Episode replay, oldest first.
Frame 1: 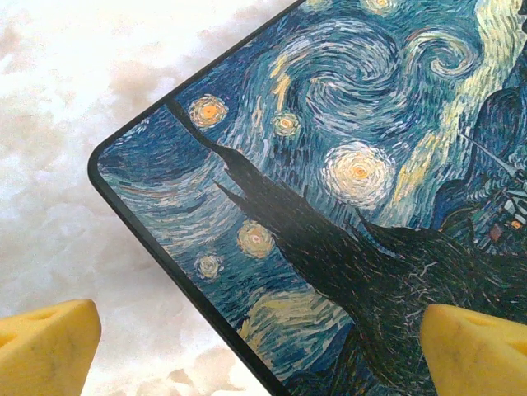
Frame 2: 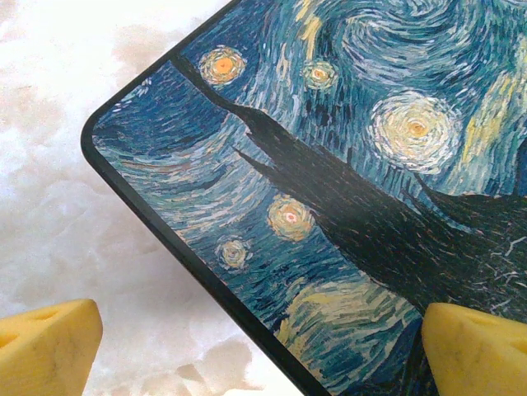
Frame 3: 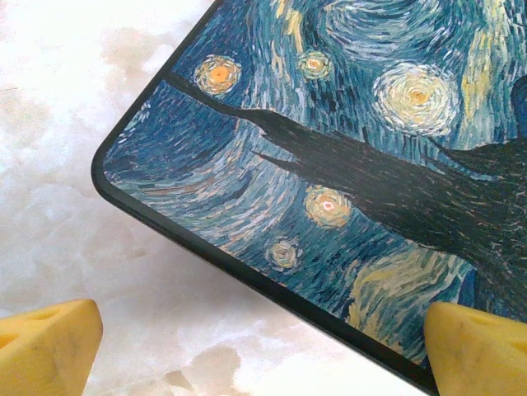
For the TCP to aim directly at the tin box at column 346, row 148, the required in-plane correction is 3 cm to the right and 4 cm up.
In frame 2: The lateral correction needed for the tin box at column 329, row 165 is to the right.
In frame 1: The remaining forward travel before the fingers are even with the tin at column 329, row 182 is 6 cm.
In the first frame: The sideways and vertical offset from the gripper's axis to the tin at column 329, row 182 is 3 cm to the right and 2 cm up.
